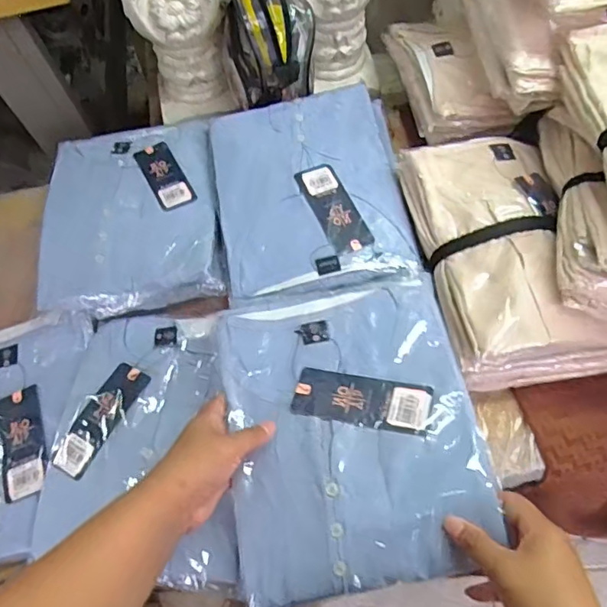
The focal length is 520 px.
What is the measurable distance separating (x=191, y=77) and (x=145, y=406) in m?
0.468

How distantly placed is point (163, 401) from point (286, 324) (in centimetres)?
14.8

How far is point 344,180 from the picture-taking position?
1.984 feet

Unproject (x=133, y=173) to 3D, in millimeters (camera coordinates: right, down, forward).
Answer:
(-215, -165, 660)

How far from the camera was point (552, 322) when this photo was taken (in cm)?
47.9

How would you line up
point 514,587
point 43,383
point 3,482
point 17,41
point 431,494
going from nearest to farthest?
point 514,587, point 431,494, point 3,482, point 43,383, point 17,41

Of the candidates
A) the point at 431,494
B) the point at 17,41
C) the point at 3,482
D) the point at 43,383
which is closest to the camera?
the point at 431,494

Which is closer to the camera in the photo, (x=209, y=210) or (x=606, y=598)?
(x=209, y=210)

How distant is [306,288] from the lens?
55.2 centimetres

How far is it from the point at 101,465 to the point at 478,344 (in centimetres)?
37.4

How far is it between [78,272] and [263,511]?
352mm

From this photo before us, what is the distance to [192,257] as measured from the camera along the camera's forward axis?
58.2 cm

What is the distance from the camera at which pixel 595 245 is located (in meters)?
0.449

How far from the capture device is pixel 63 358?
0.590 metres

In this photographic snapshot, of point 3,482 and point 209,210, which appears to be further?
point 209,210

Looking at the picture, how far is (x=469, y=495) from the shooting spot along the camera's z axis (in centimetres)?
40.2

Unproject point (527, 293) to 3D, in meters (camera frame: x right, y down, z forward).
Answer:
(0.209, -0.009, 0.487)

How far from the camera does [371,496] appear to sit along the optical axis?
409 millimetres

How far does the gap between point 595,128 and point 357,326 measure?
0.285 metres

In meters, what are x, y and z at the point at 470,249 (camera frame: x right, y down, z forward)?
(0.169, -0.055, 0.530)

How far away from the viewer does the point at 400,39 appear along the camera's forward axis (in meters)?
0.688

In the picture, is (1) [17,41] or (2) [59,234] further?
(1) [17,41]

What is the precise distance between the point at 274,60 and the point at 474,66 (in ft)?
0.795
